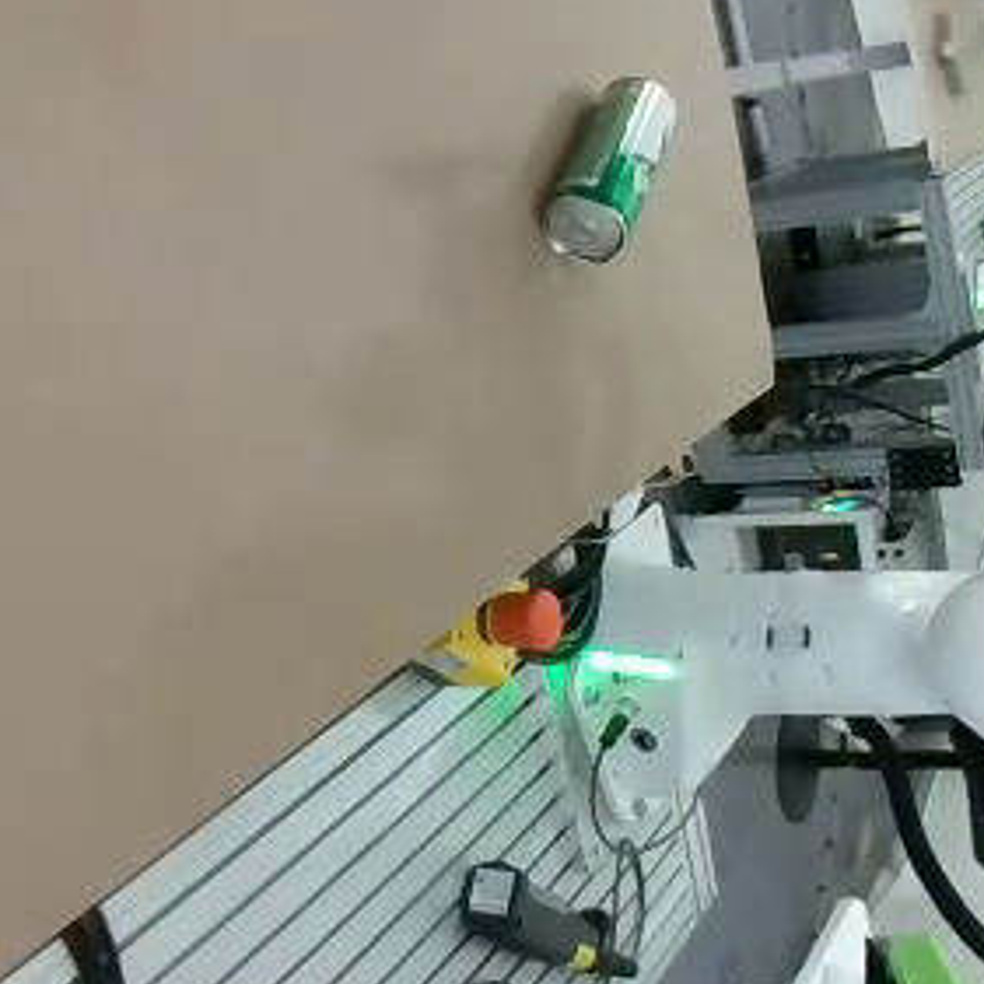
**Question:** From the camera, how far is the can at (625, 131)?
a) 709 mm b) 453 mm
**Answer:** a)

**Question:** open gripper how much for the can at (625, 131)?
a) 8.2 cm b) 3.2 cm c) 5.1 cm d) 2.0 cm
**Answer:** c)

